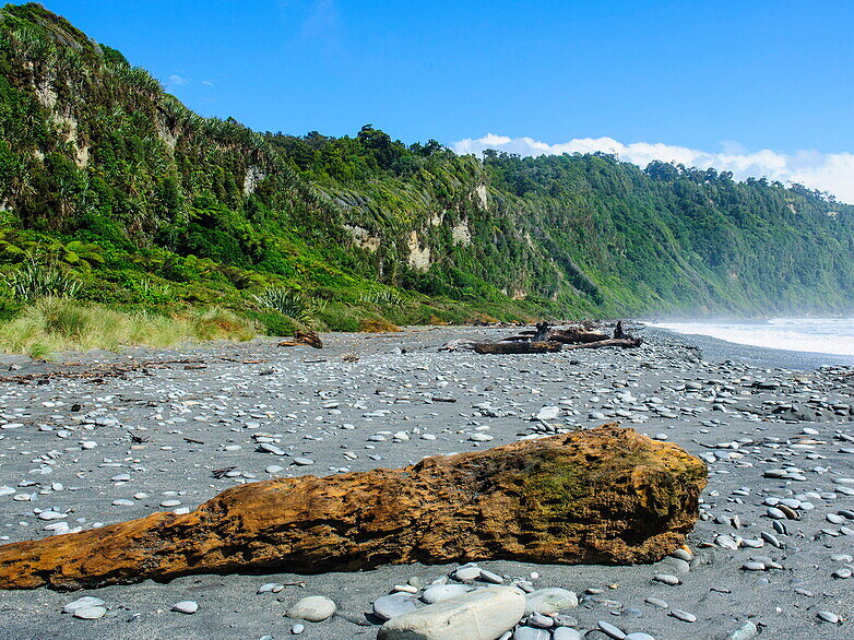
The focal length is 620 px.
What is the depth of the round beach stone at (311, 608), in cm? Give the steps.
Endpoints: (287, 611), (336, 611)
Physical size ≈ 23.7 cm
Size in pixels = 336 − 287 = 49 px
Distance = focal length × physical size / size in pixels = 620 × 23.7 / 49 = 299.9 cm
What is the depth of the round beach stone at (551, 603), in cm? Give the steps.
Endpoints: (525, 601), (578, 601)
Physical size ≈ 26.4 cm
Size in pixels = 578 − 525 = 53 px
Distance = focal length × physical size / size in pixels = 620 × 26.4 / 53 = 308.8 cm
